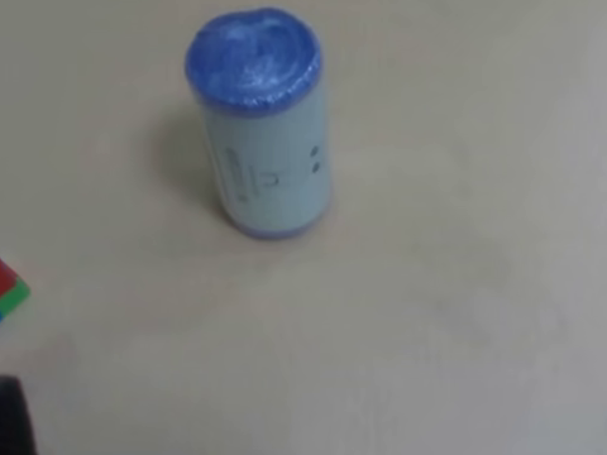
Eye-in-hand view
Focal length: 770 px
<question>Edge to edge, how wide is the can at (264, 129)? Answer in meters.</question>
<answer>approx. 0.059 meters</answer>
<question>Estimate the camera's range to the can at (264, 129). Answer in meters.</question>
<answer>approx. 0.363 meters</answer>
